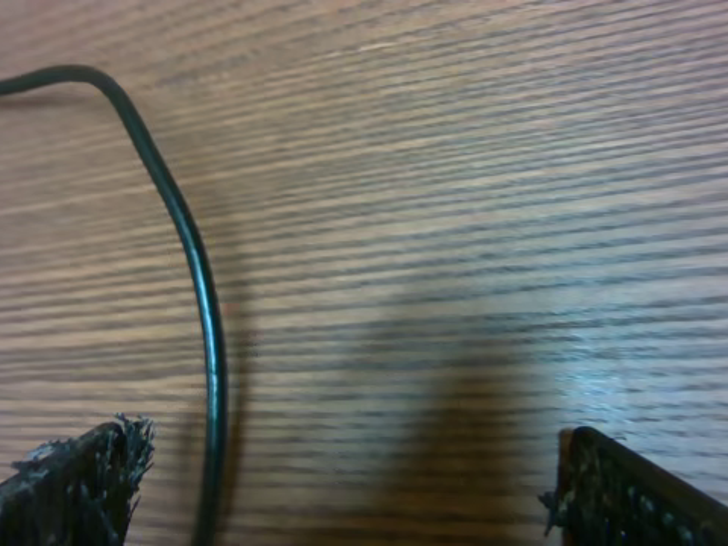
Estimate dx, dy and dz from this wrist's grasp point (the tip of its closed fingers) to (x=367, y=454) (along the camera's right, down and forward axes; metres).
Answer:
(0.002, 0.006, 0.015)

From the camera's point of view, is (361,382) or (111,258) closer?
(361,382)

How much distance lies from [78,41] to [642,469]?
0.202 metres

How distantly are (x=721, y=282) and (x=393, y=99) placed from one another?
0.088 metres

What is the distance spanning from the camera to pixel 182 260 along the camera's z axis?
134mm

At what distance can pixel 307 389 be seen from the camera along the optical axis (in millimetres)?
117

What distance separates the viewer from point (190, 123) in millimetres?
146

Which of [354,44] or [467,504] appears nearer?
[467,504]

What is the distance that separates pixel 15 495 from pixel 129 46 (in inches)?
5.78

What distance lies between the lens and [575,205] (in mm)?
114

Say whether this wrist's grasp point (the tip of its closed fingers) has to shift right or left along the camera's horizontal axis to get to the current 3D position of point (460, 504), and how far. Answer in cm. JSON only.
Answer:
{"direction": "right", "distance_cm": 2.2}

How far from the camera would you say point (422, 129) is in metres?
0.128

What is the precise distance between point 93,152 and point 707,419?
0.576 ft

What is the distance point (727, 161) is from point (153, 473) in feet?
0.498

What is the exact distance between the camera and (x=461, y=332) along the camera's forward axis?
112 mm

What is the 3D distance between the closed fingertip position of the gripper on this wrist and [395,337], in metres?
0.030

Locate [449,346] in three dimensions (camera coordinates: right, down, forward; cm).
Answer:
(1.9, 1.7, 11.2)

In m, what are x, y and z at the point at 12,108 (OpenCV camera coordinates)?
(-0.121, -0.057, 0.166)

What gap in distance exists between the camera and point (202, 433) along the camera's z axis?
0.393 ft

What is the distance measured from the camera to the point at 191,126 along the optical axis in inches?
5.74

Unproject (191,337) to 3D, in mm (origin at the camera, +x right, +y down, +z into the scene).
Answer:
(-45, 17, 127)

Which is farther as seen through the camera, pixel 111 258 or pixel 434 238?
pixel 111 258

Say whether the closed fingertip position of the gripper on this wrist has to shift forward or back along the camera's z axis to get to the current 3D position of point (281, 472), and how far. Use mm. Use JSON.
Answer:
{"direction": "forward", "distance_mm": 18}

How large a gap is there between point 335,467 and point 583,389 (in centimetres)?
5.6

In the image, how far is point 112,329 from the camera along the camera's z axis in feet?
0.438
